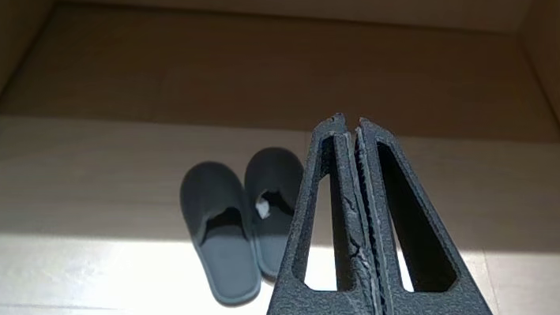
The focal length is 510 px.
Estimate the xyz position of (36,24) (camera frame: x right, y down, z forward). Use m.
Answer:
(-0.552, -0.305, 1.192)

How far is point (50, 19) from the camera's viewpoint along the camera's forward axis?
1233 mm

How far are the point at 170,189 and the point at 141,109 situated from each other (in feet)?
0.709

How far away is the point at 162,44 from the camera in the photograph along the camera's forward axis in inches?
46.95

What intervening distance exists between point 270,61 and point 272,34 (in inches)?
3.87

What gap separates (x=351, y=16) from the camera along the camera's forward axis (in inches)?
50.05

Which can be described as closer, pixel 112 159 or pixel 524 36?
pixel 112 159

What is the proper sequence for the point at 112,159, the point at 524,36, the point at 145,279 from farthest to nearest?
1. the point at 524,36
2. the point at 112,159
3. the point at 145,279

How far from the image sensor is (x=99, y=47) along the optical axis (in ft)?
3.850

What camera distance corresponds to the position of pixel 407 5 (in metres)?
1.236

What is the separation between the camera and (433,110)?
1088mm

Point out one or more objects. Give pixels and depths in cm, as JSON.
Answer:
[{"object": "slippers", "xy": [243, 223], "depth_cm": 84.7}]

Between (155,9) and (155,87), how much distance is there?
282mm

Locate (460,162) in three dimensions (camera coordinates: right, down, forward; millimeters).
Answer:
(361, 9, 997)

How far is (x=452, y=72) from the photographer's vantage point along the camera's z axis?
3.853ft

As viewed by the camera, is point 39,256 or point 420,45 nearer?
point 39,256

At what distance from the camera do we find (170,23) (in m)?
1.247

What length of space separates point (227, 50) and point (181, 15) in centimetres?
17.6
